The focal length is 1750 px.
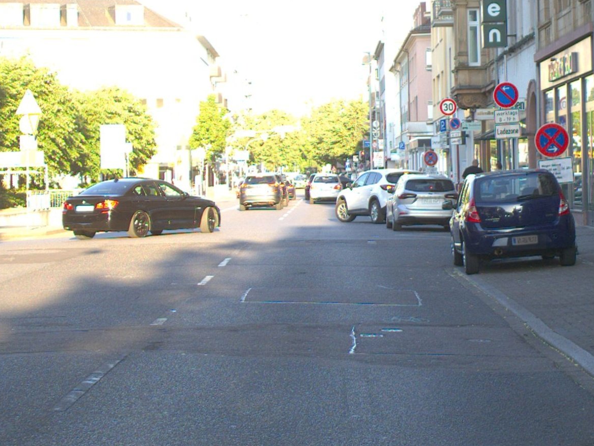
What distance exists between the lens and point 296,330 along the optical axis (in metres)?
17.1

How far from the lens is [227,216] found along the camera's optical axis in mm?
45161

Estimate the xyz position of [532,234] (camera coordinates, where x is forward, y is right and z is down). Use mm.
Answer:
(25740, 3473, 177)

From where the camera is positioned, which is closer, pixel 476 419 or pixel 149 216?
pixel 476 419

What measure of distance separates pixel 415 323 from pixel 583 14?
27.1 metres

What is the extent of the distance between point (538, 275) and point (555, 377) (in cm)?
1170

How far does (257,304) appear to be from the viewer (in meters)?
20.2

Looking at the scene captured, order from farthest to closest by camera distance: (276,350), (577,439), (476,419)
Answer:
1. (276,350)
2. (476,419)
3. (577,439)

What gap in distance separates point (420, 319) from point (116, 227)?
2437 cm

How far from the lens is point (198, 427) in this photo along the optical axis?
1057 centimetres

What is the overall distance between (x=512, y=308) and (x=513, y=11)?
116ft

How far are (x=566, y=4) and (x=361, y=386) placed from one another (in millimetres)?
36772

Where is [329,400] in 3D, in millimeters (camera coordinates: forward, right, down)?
(11865, 221, 1196)

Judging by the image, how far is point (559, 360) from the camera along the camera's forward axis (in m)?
15.0

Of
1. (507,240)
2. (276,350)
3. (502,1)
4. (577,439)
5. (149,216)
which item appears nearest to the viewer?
(577,439)

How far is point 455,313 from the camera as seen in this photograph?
19.4 m

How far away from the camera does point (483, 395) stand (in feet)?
40.7

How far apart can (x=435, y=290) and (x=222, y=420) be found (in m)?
12.6

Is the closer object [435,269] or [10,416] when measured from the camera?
[10,416]

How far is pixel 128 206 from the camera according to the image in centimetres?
4187

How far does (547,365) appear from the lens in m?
14.4

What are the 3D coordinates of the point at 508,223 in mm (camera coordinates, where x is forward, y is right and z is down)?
(25845, 3132, 1)

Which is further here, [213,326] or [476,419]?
[213,326]
